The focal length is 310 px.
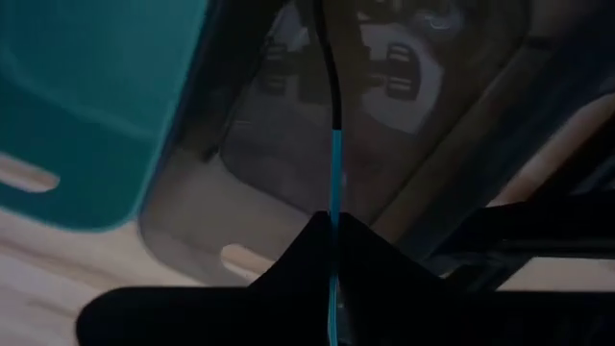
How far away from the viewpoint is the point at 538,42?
16.9 centimetres

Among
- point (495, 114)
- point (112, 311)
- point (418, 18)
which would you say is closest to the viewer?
point (112, 311)

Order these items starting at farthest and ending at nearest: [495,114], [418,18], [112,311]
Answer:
[495,114]
[418,18]
[112,311]

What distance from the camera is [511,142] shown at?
19.4cm

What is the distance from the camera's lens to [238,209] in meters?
0.230

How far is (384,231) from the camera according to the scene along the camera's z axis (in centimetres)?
23.3

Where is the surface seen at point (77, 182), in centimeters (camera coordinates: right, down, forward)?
(-12.2, 0.3, 16.1)

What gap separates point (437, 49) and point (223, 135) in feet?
0.455

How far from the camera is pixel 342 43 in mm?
174

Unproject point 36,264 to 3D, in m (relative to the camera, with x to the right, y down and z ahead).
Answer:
(-0.239, 0.077, 0.269)

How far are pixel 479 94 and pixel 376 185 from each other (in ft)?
0.275

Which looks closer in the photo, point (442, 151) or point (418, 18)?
point (418, 18)

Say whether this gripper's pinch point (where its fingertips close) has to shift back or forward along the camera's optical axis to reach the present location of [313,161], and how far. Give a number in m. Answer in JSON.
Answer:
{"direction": "forward", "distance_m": 0.099}

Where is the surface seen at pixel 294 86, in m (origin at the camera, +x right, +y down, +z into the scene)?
(-0.009, -0.054, 0.186)

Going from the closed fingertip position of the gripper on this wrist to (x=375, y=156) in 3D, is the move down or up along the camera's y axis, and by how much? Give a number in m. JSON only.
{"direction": "up", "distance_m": 0.032}

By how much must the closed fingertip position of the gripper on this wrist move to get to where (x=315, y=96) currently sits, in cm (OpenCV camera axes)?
(-0.6, -6.7, 7.9)

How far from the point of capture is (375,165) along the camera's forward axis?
0.684ft

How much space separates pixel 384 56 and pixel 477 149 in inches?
3.36

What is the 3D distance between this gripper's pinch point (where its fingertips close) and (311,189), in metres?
0.110

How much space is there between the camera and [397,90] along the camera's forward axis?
0.185 metres

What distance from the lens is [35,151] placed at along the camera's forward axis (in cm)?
16.7

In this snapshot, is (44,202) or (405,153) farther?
(405,153)

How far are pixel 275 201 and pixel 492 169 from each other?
0.148 metres

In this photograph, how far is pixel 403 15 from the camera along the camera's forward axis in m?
0.167

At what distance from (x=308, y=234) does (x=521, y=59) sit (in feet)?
0.557

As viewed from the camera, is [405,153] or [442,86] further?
[405,153]

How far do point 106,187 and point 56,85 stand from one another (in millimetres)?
86
